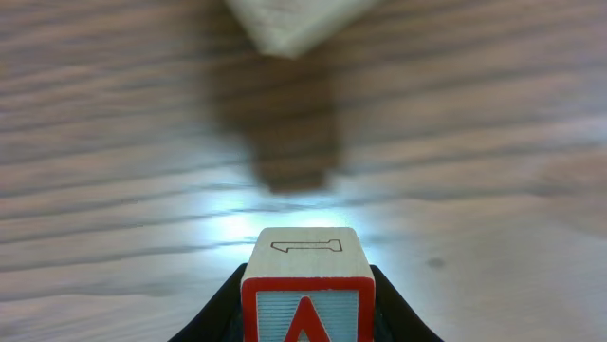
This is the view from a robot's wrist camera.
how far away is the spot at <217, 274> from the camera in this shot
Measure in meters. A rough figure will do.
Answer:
Roughly 0.13m
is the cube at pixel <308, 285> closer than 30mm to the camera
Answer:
No
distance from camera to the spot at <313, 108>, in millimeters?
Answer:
Roughly 111mm
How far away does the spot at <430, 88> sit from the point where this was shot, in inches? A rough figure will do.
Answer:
Roughly 4in
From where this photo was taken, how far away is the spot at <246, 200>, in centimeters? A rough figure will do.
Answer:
Roughly 12cm
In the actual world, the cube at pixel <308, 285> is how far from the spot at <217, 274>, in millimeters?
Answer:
Roughly 79mm
